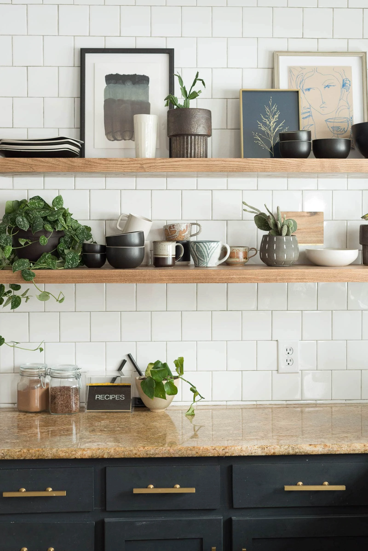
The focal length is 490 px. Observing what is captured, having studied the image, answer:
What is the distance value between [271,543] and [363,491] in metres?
0.36

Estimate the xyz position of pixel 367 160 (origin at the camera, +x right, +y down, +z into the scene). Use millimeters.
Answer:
(680, -427, 1806)

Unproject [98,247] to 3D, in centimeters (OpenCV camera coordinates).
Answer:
(-33, -11, 187)

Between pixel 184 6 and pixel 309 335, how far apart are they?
4.91 feet

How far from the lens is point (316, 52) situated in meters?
2.05

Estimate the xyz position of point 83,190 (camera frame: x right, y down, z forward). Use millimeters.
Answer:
(-429, -361, 2072)

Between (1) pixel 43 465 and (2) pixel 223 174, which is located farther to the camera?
(2) pixel 223 174

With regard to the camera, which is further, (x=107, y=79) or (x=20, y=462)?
(x=107, y=79)

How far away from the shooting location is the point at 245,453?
5.27ft

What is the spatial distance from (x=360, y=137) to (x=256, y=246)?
59 cm

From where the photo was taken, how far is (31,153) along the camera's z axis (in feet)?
5.89

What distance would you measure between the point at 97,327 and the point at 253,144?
1011mm

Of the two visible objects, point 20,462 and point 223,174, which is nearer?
point 20,462

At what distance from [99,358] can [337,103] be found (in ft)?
4.87

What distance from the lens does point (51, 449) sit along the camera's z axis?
158 cm

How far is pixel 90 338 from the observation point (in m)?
2.09

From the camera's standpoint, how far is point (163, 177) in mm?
2076

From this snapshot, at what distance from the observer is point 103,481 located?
161cm

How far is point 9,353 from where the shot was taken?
2092 millimetres

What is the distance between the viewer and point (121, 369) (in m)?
2.09

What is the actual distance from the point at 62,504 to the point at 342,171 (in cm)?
152
